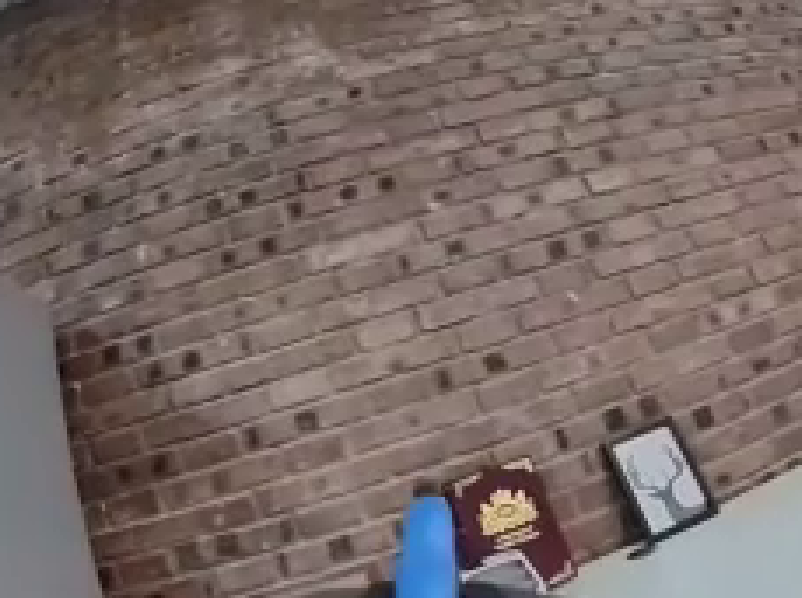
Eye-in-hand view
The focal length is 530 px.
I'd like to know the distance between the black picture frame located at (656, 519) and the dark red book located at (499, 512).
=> About 29.1 cm
